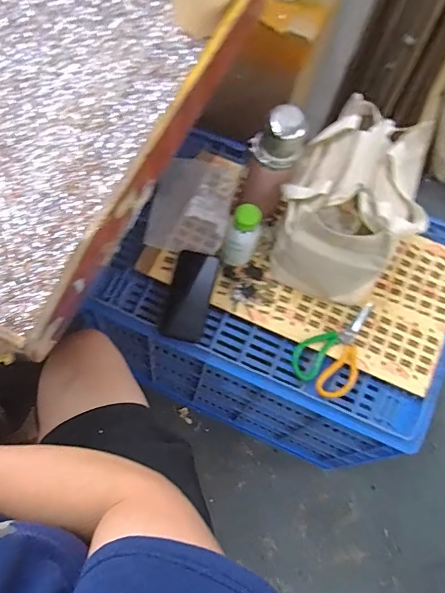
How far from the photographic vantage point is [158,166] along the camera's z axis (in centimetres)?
53.3

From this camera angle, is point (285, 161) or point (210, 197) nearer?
point (285, 161)

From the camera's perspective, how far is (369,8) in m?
1.169

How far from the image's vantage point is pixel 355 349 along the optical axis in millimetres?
815

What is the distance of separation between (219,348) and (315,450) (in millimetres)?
434

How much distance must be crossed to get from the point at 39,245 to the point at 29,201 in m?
0.061

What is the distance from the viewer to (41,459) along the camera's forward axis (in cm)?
33.6

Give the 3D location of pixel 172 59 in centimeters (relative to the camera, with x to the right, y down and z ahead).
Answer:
(-7.4, -30.4, 64.1)

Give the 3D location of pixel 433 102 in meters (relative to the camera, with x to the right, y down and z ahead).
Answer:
(0.536, -0.487, 1.359)

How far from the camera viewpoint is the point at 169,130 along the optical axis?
530 mm

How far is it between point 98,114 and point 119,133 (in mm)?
42

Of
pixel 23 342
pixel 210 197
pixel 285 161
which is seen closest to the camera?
pixel 23 342

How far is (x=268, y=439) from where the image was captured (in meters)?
1.140

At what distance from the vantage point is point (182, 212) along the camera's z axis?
936 millimetres

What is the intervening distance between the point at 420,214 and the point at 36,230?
616 mm

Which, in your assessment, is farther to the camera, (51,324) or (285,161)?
(285,161)

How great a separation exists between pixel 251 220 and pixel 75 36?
1.183 feet

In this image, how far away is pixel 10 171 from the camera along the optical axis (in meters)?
0.548

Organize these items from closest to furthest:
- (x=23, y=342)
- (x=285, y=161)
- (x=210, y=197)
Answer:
(x=23, y=342)
(x=285, y=161)
(x=210, y=197)

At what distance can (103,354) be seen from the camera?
2.037 ft

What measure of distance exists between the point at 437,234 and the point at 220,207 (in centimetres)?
41.8

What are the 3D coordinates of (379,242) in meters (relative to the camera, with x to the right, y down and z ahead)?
(0.219, -0.068, 0.703)
